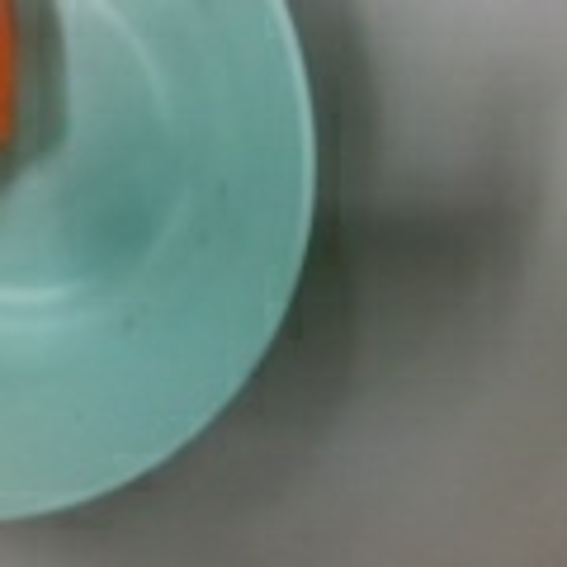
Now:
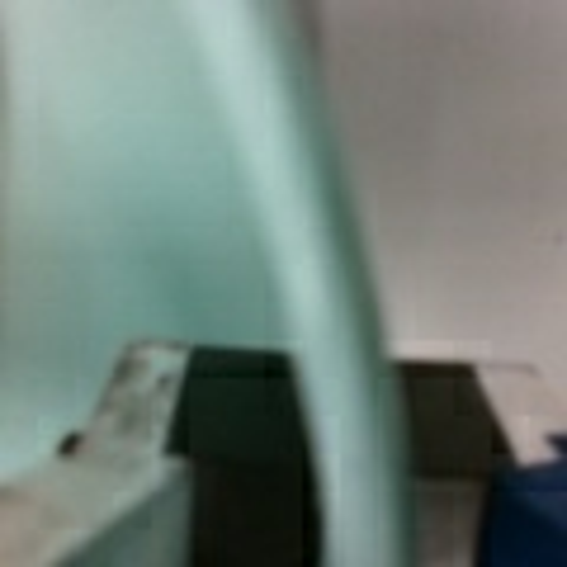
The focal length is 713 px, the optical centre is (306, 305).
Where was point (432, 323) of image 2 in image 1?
out of view
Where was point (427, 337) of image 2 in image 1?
out of view
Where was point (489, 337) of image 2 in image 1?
out of view
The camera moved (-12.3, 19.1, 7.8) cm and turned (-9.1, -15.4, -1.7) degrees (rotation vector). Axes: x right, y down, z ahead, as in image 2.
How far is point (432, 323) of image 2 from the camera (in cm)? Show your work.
Match in image 1: out of view, so can't triangulate
Depth by eye: about 24.0 cm
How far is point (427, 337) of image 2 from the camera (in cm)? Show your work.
Match in image 1: out of view, so can't triangulate
Depth by eye: about 24.3 cm
